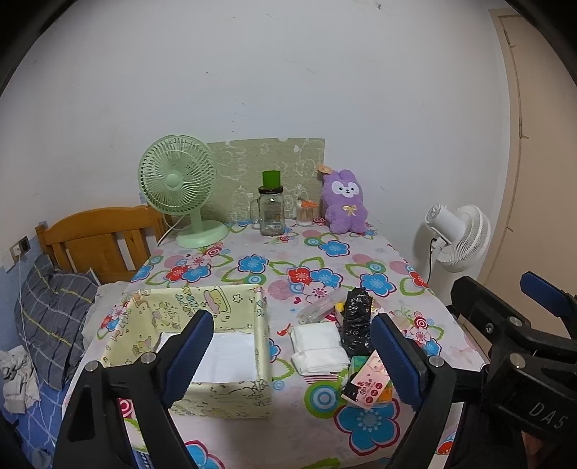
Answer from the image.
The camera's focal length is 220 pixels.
Operator: Of the yellow fabric box at <225, 398> and the pink packet at <368, 384>, is the latter farther from the camera?
Robot: Yes
Operator: So how far is point <342, 173> from the pink packet at <368, 384>? Tell me briefly.
Robot: Just about 65.6 centimeters.
Operator: For the log: distance between point <214, 346> and point <233, 208>? Tell me briefly.
Robot: Approximately 55.3 centimeters.
Operator: From where this photo was taken, how far away is point <202, 402>? Tell me briefly.
Robot: Roughly 17.6 centimeters from the viewpoint.
